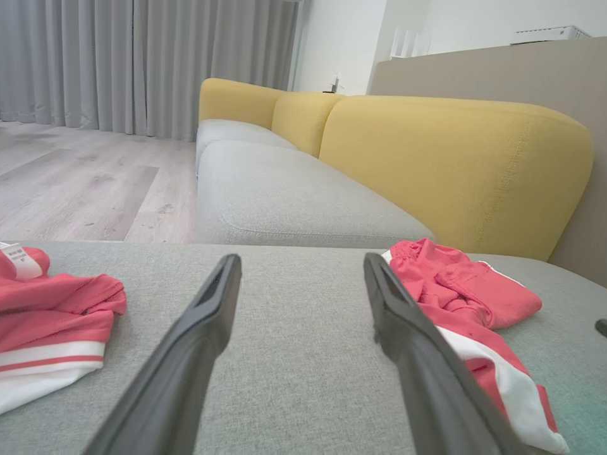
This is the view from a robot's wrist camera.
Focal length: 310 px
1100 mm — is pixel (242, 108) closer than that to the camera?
No.
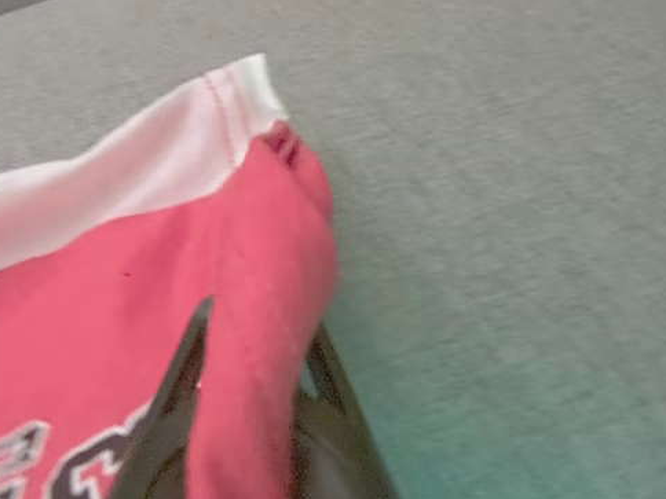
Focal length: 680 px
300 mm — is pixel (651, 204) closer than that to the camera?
Yes.
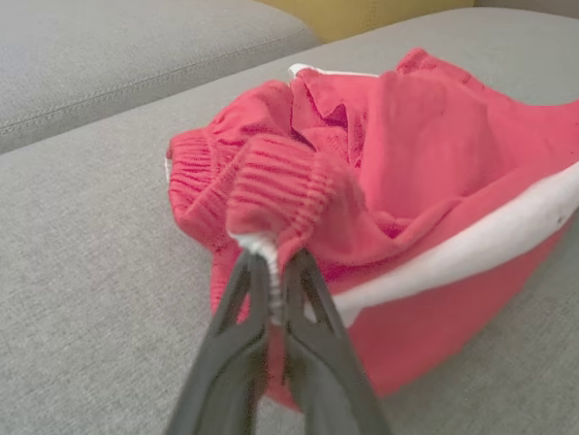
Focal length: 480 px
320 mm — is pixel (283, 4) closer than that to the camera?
No.
